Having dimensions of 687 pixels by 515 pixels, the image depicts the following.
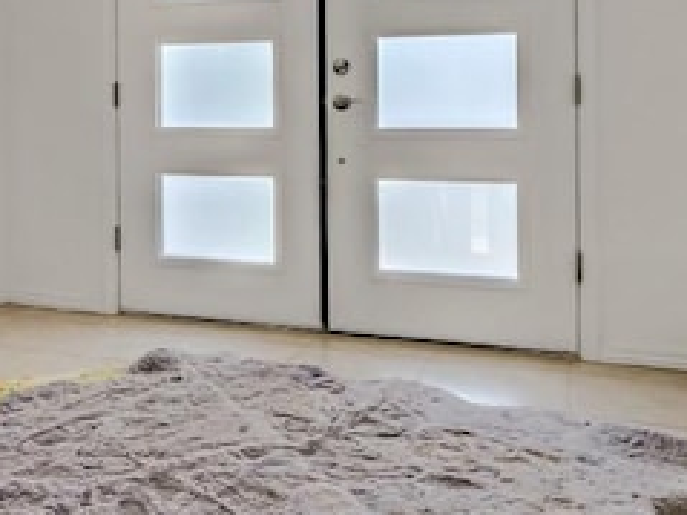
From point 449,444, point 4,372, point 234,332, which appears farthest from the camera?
point 234,332

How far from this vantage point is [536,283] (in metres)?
2.87

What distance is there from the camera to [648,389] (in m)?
2.56

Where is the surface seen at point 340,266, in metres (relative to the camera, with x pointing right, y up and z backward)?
(-0.02, -0.02, -3.06)

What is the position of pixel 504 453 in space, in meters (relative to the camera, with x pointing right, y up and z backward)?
(0.35, -0.42, -1.96)

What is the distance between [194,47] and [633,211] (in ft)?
5.61

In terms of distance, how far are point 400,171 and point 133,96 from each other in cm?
115

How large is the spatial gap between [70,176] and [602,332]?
84.0 inches

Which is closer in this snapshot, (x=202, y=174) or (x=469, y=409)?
(x=469, y=409)

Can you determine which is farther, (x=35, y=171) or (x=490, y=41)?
(x=35, y=171)

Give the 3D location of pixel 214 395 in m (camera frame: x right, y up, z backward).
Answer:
(-0.36, -0.36, -2.28)

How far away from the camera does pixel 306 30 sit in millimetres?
2948

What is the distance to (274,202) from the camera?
3116 millimetres

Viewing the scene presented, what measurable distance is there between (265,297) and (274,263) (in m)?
0.14

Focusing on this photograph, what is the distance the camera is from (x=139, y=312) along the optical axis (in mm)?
3329

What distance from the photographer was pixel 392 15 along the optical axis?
9.37ft

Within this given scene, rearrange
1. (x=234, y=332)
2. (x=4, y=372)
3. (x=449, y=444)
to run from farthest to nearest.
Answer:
(x=234, y=332) → (x=4, y=372) → (x=449, y=444)

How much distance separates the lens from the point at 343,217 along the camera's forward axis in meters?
3.03

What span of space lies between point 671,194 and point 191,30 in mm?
1820

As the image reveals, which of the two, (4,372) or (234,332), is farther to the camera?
(234,332)

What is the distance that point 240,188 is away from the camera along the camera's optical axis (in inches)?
125

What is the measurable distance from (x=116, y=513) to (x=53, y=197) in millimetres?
2096

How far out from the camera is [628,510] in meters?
1.68
